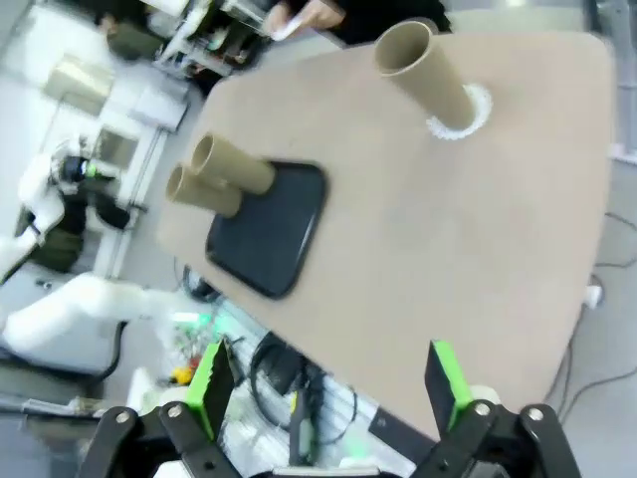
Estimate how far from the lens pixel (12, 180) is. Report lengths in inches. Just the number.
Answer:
114
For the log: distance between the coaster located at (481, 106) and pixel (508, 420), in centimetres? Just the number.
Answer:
48
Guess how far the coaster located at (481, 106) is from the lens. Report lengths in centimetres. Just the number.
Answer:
45
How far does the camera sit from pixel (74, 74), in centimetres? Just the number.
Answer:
306
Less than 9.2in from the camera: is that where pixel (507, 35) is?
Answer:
Nope
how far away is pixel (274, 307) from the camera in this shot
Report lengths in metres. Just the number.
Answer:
0.64
